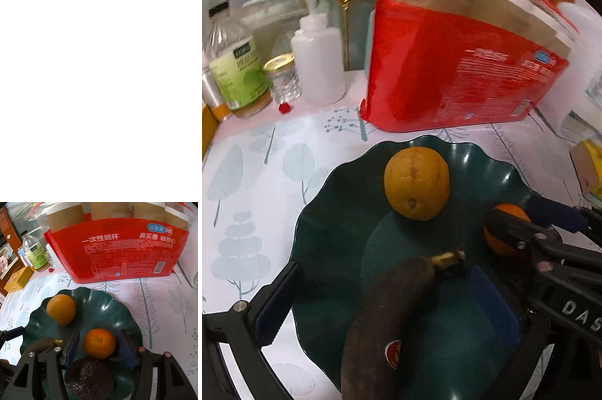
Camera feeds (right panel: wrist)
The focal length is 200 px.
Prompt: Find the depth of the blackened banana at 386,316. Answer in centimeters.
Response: 10 centimeters

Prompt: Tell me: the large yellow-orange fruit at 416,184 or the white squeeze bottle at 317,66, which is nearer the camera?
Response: the large yellow-orange fruit

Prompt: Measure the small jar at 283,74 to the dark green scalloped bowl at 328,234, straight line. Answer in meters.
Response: 0.23 meters

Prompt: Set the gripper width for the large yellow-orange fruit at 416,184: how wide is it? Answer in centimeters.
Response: 5 centimeters

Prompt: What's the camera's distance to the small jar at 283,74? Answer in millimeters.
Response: 199 millimeters

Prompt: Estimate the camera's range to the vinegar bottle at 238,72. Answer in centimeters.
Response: 16 centimeters

